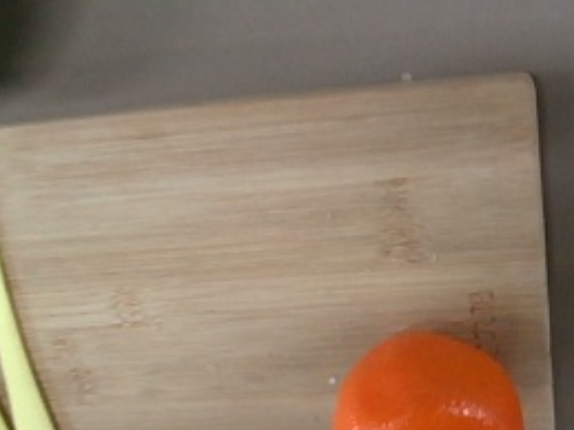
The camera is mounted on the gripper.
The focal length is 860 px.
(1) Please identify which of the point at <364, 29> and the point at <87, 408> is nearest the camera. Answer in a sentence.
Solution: Out of the point at <364, 29> and the point at <87, 408>, closest to the camera is the point at <364, 29>.
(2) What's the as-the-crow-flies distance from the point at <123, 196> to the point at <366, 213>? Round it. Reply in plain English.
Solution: Straight-line distance, the point at <123, 196> to the point at <366, 213>: 4 inches.
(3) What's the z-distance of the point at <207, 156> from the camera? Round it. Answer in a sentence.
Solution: The scene depth at the point at <207, 156> is 14 inches.
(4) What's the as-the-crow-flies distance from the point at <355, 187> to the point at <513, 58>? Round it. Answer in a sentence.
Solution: From the point at <355, 187> to the point at <513, 58> it is 3 inches.
